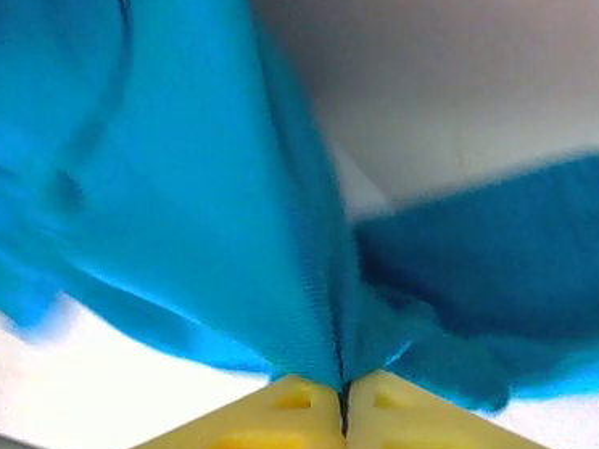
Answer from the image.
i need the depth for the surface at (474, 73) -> 21.4 centimeters
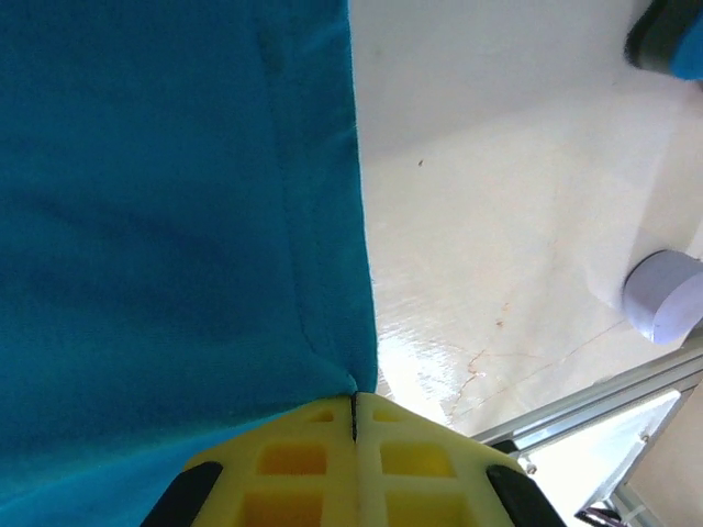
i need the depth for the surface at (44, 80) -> 9.7 centimeters
